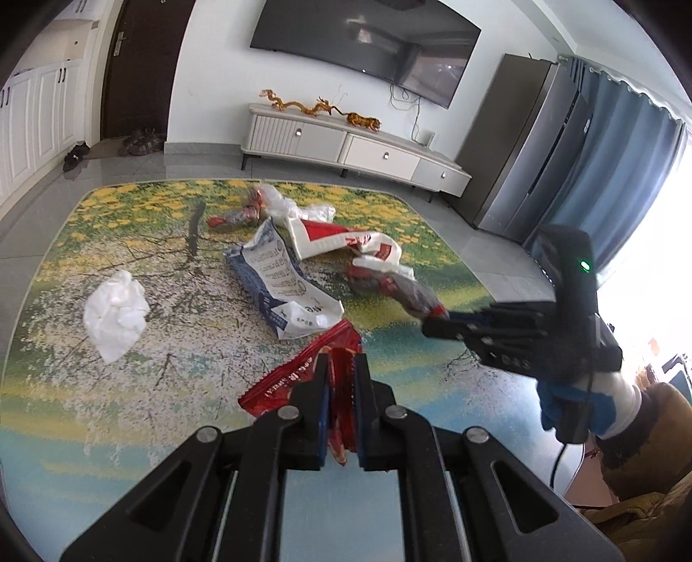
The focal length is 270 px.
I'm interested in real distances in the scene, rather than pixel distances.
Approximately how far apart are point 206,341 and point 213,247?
0.12m

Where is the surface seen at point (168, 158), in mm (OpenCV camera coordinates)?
(-1180, -900, 1352)

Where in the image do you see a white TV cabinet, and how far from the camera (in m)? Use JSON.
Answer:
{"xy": [346, 146], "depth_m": 1.560}

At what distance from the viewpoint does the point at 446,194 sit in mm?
2281

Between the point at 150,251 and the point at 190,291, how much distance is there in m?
0.08

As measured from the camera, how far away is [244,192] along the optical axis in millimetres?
359

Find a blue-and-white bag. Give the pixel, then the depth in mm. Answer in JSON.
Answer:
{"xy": [277, 276], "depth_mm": 226}

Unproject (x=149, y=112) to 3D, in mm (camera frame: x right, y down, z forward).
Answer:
(-1509, -1404, 1293)

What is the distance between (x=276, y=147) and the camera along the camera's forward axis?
1432 millimetres

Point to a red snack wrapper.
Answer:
[299,375]

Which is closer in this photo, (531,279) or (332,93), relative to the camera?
(332,93)

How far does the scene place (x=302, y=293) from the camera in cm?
21.2

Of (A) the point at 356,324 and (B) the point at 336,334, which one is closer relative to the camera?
(B) the point at 336,334

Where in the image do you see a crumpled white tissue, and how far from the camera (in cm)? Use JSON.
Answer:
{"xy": [113, 314], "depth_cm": 14.0}

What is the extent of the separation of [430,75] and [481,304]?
6.736 ft

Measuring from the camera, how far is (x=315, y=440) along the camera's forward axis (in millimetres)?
66

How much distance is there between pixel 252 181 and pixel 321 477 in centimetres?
41.6

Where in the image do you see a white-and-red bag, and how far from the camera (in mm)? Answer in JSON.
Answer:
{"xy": [337, 239], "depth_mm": 268}

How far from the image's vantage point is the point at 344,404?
106 millimetres

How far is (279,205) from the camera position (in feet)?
0.98

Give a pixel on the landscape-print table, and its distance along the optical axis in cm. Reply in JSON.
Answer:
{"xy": [130, 410], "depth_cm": 12.1}

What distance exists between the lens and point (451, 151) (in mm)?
2079

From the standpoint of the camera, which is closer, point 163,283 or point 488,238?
point 163,283
